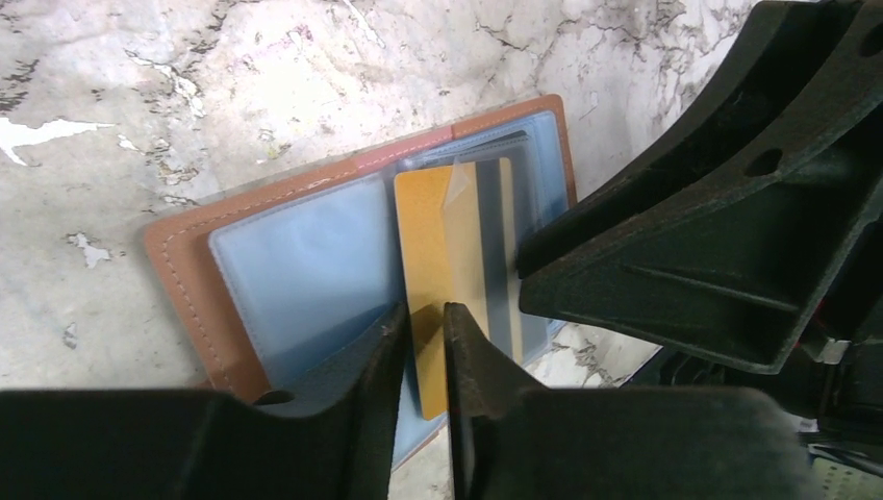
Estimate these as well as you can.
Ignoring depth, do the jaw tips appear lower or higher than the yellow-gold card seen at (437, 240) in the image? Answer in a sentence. In the image, the jaw tips appear lower than the yellow-gold card seen at (437, 240).
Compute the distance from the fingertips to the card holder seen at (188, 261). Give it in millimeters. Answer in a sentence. The card holder seen at (188, 261) sits 70 millimeters from the gripper's fingertips.
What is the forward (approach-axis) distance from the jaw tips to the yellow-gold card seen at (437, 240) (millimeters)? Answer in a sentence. The gripper's remaining advance to be level with the yellow-gold card seen at (437, 240) is 18 millimeters.
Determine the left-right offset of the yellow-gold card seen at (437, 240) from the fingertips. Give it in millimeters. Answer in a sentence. The side-to-side move that centers the gripper on the yellow-gold card seen at (437, 240) is 5 millimeters to the right.
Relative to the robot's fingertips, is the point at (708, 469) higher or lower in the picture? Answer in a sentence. In the picture, the point at (708, 469) appears lower than the robot's fingertips.
